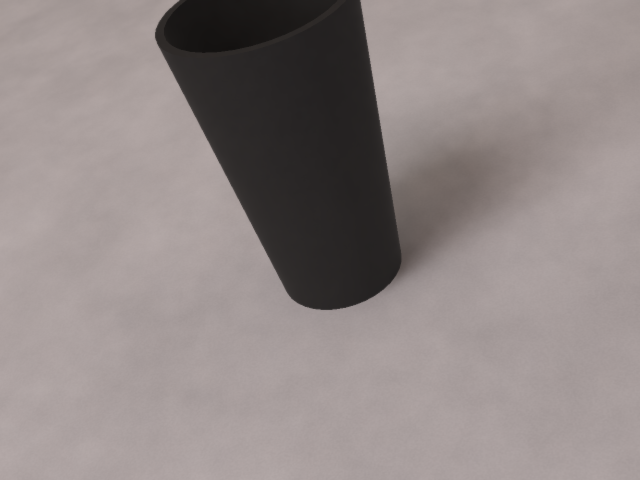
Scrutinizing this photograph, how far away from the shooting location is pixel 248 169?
1.030 ft

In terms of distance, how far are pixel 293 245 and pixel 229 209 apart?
9.6 centimetres

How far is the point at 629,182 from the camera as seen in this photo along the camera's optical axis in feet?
1.200

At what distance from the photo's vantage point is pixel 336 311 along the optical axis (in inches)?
13.91

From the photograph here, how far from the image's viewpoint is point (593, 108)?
0.410 m

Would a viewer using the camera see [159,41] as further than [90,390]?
No

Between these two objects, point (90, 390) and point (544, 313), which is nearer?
point (544, 313)

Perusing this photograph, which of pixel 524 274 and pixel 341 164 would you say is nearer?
pixel 341 164

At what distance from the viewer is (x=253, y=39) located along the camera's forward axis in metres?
0.342

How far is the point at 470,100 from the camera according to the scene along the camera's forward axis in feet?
1.448

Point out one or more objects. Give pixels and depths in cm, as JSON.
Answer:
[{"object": "cup", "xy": [294, 135], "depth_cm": 30.1}]

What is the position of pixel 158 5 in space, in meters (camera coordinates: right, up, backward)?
(-0.105, 0.153, -0.635)

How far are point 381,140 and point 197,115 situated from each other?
0.209 feet

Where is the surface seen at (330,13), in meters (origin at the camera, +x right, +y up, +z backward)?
(0.003, 0.066, -0.285)

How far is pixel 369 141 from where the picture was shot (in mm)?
320

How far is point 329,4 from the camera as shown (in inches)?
12.90

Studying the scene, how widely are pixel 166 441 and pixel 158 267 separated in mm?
98

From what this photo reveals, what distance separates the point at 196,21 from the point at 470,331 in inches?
5.48
